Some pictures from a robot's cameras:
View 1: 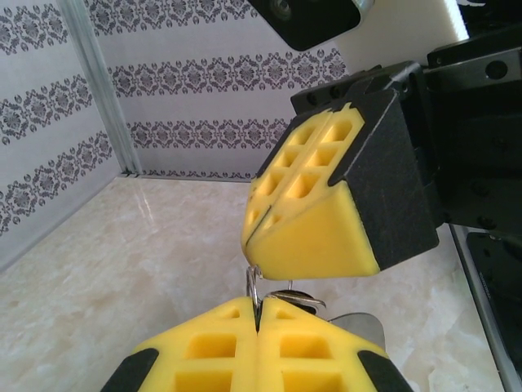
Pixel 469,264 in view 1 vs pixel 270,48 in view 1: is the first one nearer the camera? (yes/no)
yes

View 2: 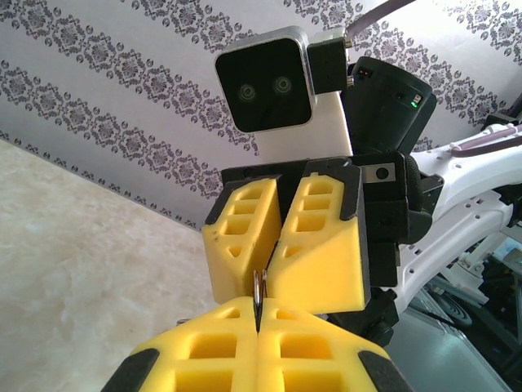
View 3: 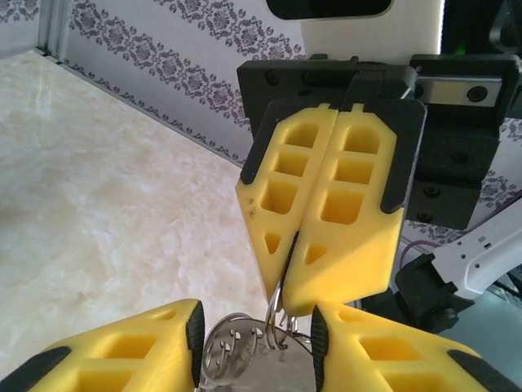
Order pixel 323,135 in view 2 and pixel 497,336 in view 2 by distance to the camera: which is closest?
pixel 323,135 in view 2

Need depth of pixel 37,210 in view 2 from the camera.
~44.3 cm

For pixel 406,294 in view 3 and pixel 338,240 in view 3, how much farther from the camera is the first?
~35.6 cm

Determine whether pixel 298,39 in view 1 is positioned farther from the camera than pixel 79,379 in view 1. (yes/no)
no

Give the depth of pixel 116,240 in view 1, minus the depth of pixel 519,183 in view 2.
19.7 cm

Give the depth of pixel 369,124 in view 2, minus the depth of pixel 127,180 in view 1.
-55.3 cm

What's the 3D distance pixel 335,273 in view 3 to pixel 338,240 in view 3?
~0.9 cm

